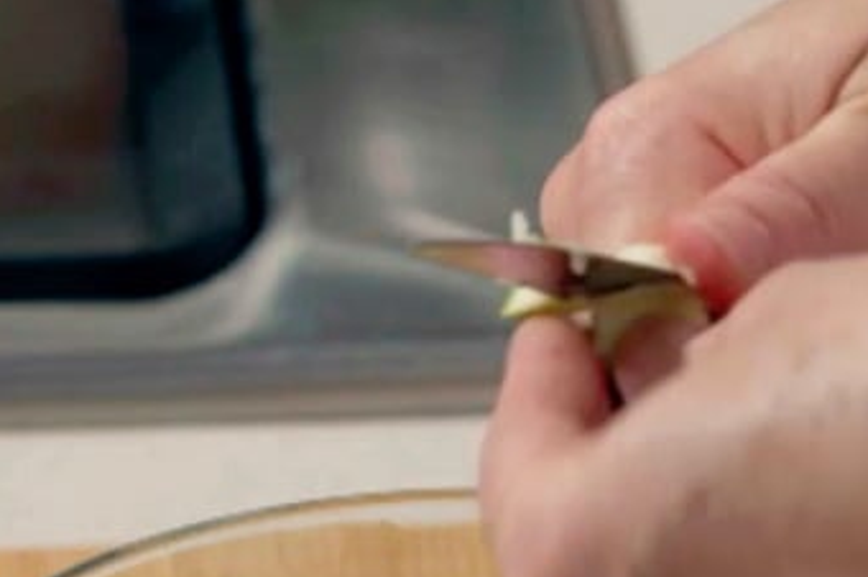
Along the camera's viewing axis, the knife is 0.90 meters out.
The range from the camera to the spot at <698, 501> is 0.84 meters.
As the crow flies, the spot at <330, 310> to the knife @ <547, 266> is 0.37 meters.
